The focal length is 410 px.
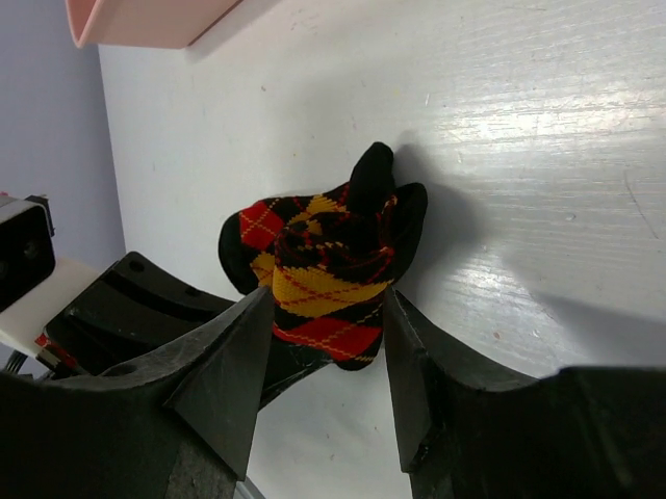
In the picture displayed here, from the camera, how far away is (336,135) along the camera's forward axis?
0.22 metres

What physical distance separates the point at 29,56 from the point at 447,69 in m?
0.71

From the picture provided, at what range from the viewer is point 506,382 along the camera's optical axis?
0.215ft

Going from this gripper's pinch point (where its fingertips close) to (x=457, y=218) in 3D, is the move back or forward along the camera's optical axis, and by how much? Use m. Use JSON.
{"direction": "forward", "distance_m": 0.022}

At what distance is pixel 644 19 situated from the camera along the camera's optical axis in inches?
4.46

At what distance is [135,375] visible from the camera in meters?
0.07

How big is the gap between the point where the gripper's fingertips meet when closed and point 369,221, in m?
0.05

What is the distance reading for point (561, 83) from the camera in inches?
5.20

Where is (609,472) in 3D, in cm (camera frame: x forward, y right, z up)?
(2.9, 1.9, -1.6)

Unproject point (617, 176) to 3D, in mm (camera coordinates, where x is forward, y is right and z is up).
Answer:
(124, 85, 22)

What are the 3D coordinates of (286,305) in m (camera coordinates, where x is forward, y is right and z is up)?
(0.171, -0.023, -0.024)

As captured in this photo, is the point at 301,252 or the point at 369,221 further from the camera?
the point at 369,221

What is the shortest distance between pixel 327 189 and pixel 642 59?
0.509 feet

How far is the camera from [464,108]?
0.16 m

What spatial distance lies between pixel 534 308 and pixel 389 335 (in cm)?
6.1

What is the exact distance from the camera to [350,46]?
204 mm

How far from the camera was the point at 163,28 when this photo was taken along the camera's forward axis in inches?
11.97

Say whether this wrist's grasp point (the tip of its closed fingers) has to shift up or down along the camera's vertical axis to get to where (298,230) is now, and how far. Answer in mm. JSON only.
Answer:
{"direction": "up", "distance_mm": 26}

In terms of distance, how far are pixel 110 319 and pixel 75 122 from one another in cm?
61.1

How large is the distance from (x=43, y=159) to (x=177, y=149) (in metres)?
0.36

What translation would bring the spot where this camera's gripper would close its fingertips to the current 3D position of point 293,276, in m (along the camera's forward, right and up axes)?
(0.015, -0.014, 0.007)

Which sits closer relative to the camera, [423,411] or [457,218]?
[423,411]

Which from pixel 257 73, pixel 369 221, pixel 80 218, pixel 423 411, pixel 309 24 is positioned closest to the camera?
pixel 423 411

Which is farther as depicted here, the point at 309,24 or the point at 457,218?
the point at 309,24

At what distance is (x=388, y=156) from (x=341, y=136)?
0.04m

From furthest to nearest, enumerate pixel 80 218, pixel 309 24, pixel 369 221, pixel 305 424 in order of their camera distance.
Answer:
pixel 80 218
pixel 305 424
pixel 309 24
pixel 369 221

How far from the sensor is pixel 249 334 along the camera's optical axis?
0.375 ft
